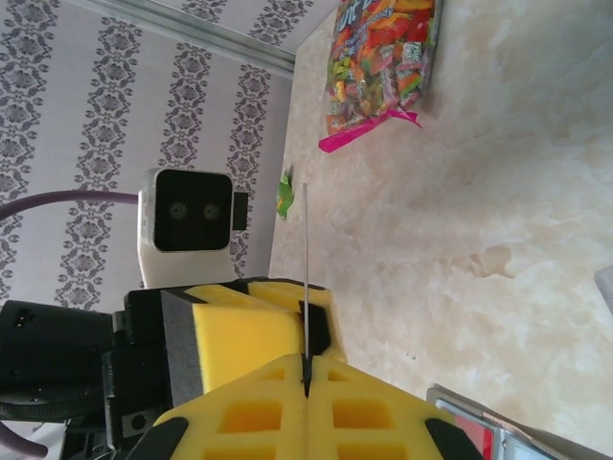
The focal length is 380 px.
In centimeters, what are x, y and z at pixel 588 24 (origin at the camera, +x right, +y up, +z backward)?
(20.2, 15.0, -26.7)

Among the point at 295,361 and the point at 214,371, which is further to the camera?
the point at 214,371

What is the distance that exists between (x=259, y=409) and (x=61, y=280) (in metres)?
0.73

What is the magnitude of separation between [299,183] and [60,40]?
1.630 feet

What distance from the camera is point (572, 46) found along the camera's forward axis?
276 millimetres

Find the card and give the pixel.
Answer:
[305, 249]

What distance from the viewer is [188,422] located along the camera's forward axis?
63 mm

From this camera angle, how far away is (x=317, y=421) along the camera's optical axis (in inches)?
2.50

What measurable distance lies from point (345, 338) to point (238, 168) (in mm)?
464

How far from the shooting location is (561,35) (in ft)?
0.93

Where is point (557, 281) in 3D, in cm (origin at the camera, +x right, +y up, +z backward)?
(17.7, -3.3, -26.3)

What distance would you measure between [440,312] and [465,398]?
0.07 meters

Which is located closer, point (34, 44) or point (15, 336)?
point (15, 336)

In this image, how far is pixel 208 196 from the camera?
200 millimetres

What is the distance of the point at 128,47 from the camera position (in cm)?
71.5

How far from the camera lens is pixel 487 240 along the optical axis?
32.0 cm

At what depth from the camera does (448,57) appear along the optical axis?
0.39m

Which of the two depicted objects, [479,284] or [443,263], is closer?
[479,284]
